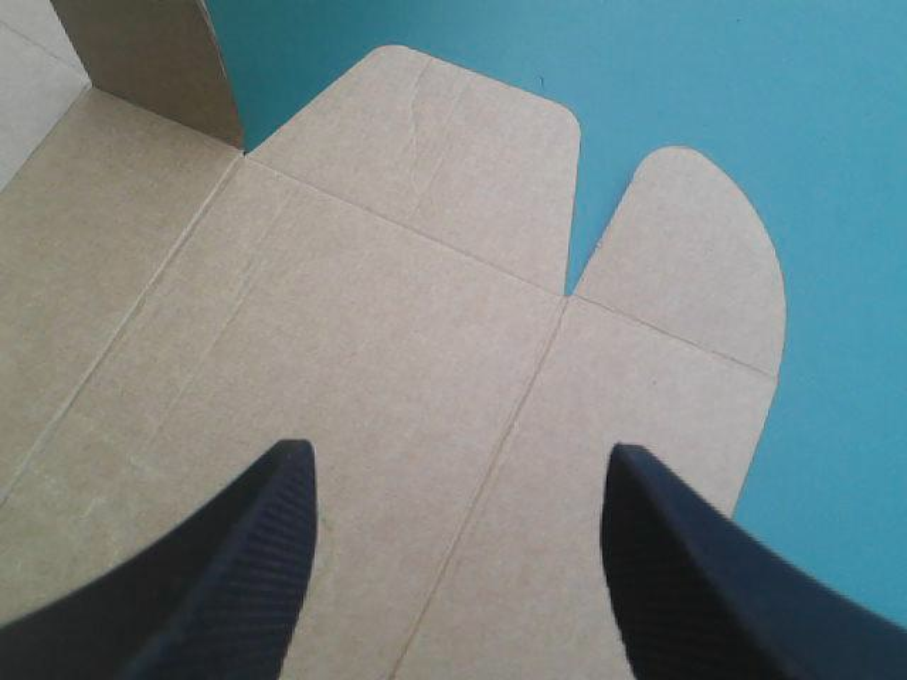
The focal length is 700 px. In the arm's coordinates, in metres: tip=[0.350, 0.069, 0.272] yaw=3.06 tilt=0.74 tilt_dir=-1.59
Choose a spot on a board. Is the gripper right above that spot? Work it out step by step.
Board: pixel (427, 398)
Where the gripper would land: (479, 547)
Error right in the picture ≈ -0.023 m
Error up in the picture ≈ 0.063 m
Picture right, in the arm's axes = (cos(yaw), sin(yaw)) = (cos(3.06), sin(3.06)) = (-0.997, 0.082)
Picture up, in the arm's axes = (-sin(yaw), cos(yaw)) = (-0.082, -0.997)
Move = error right × picture right + error up × picture up = -0.023 × (-0.997, 0.082) + 0.063 × (-0.082, -0.997) = (0.018, -0.065) m
Goal = tip + move = (0.350, 0.069) + (0.018, -0.065) = (0.368, 0.004) m
Length of the move = √(0.018² + (-0.065)²) = 0.067 m
Lined up (within 0.02 m)? 0.067 ≥ 0.02, so no
